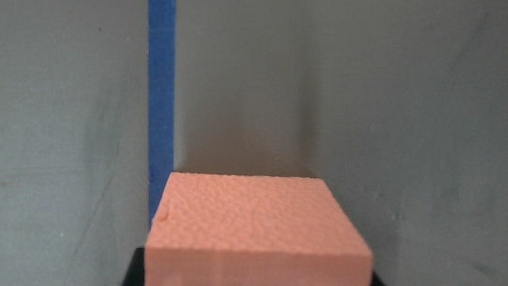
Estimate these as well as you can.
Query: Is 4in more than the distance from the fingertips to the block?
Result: yes
